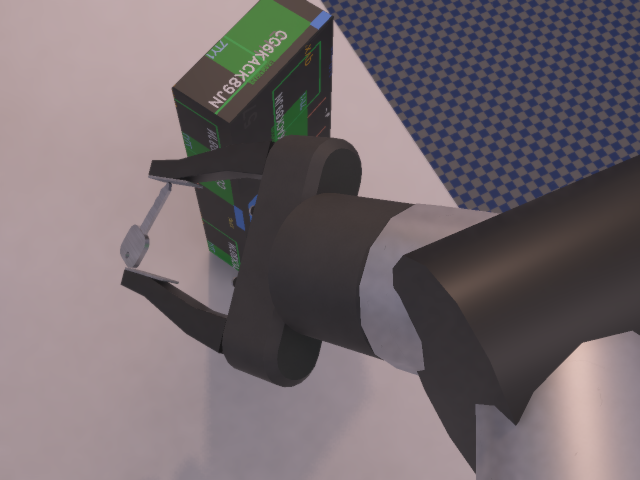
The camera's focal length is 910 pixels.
- What is the depth value of the point at x=617, y=46?
A) 758 mm
B) 3323 mm
C) 6957 mm
D) 1587 mm
- D
- I'd like to know the distance between the key located at x=138, y=234 and the box located at x=255, y=103.
A) 100 mm
B) 62 mm
- A
- Please report the distance between the lens and the point at x=141, y=253.
A) 891 mm
B) 505 mm
C) 1574 mm
D) 286 mm
- B
- Tell me the distance from the viewpoint to the box located at x=255, y=103.
A) 486 mm
B) 231 mm
- A
- Work out how far the point at x=625, y=104 is from the camera's viewpoint.
A) 947 mm
B) 1532 mm
- B
- Depth of the key located at x=138, y=234 from the viewer?
A) 844 mm
B) 309 mm
C) 510 mm
- C
